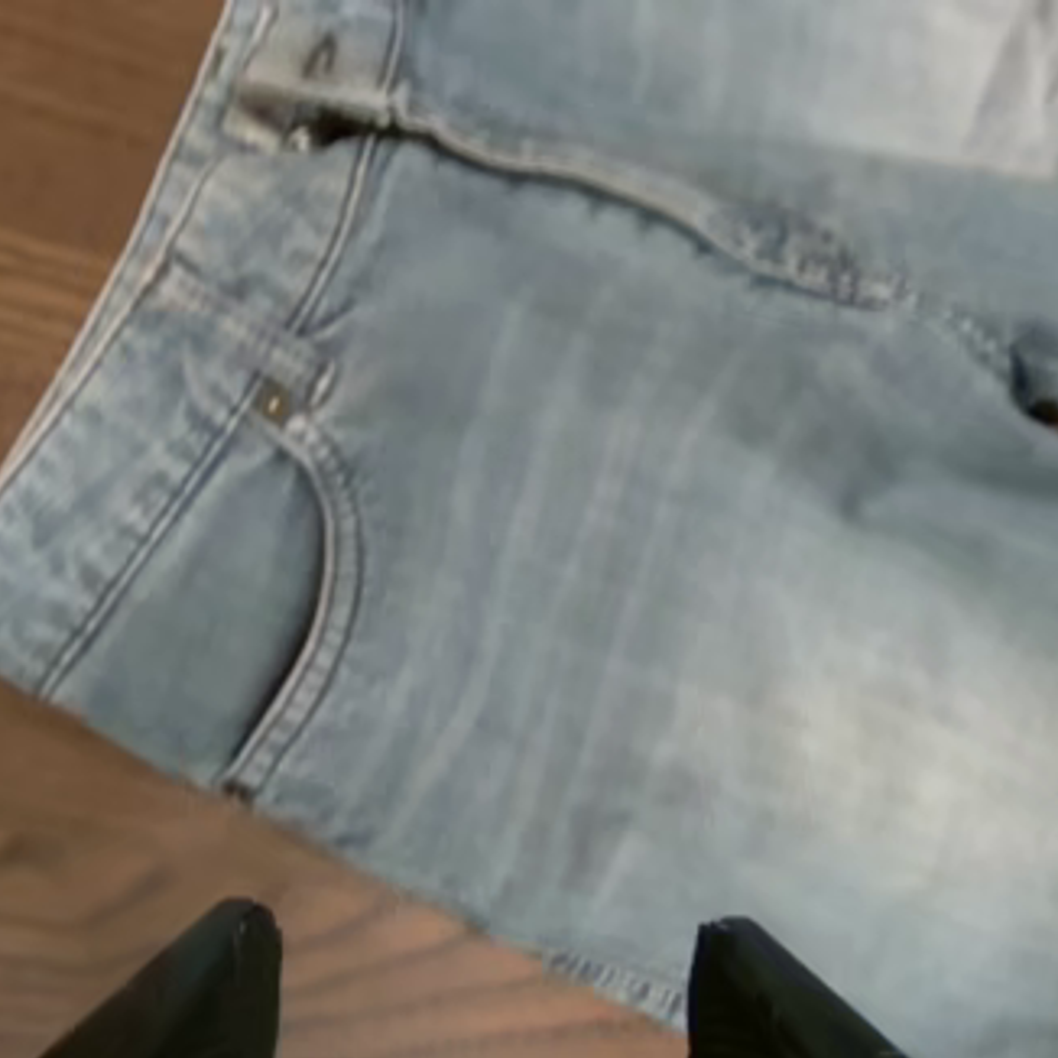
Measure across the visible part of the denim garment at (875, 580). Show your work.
Real size ≈ 25.5 cm
Endpoints: (646, 1011), (1010, 329)
Size in pixels = √((1010 − 646)² + (1011 − 329)²) = 773 px
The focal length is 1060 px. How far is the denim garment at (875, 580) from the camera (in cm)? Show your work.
Depth = focal length × real size / size in pixels = 1060 × 25.5 / 773 = 35.0 cm
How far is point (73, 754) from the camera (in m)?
0.285
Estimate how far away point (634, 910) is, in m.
0.311
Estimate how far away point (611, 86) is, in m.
0.341
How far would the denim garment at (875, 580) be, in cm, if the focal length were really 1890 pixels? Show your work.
Depth = focal length × real size / size in pixels = 1890 × 25.5 / 773 = 62.3 cm
